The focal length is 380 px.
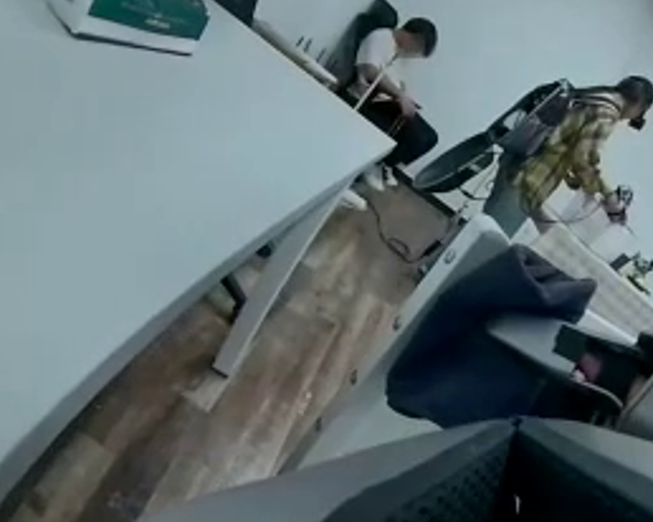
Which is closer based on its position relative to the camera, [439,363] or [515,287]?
[515,287]

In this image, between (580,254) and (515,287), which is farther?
(580,254)

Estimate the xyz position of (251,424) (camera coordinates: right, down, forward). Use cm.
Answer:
(-20.2, 39.6, 98.5)

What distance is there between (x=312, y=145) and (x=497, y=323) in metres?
0.337

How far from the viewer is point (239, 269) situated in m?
1.419

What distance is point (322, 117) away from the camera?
58.9 cm

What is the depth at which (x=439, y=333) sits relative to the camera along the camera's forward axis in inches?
9.21

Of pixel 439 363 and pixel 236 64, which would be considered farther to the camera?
pixel 236 64

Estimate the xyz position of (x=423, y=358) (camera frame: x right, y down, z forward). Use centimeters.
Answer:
(5.9, 6.4, 24.0)

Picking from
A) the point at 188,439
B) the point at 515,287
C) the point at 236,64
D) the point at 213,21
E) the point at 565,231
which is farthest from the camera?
the point at 565,231

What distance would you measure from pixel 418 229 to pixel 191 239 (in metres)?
2.385

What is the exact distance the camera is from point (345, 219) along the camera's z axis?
209.9 centimetres

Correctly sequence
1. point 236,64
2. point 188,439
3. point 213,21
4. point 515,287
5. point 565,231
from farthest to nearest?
point 565,231 → point 188,439 → point 213,21 → point 236,64 → point 515,287

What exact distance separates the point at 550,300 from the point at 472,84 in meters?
2.927

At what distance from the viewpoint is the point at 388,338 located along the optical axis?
0.900 feet

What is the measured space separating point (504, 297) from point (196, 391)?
0.938 meters

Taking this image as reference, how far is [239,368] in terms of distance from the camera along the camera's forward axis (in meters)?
1.100

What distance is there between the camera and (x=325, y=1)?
2.022m

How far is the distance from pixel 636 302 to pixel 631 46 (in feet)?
7.369

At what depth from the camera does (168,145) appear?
31.0 centimetres

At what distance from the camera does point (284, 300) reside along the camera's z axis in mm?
1403

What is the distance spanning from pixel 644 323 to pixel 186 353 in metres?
1.846

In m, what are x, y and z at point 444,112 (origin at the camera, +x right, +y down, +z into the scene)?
(0.837, -1.160, 2.763)
